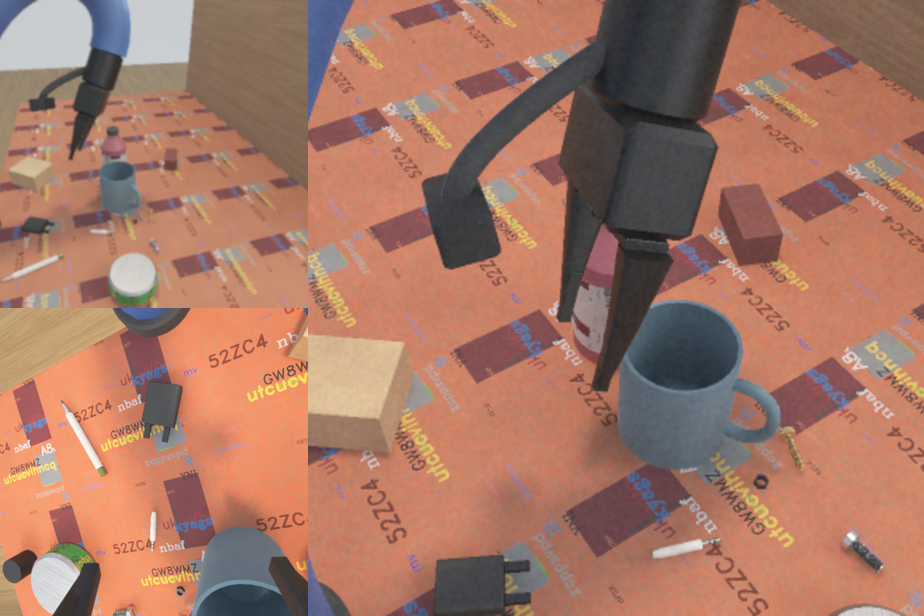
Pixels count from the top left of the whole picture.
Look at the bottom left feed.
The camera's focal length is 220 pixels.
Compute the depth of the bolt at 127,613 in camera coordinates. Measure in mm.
approx. 273mm

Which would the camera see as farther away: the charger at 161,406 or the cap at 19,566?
the cap

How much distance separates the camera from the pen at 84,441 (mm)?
approx. 274mm

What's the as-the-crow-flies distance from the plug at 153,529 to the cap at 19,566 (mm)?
approx. 197mm

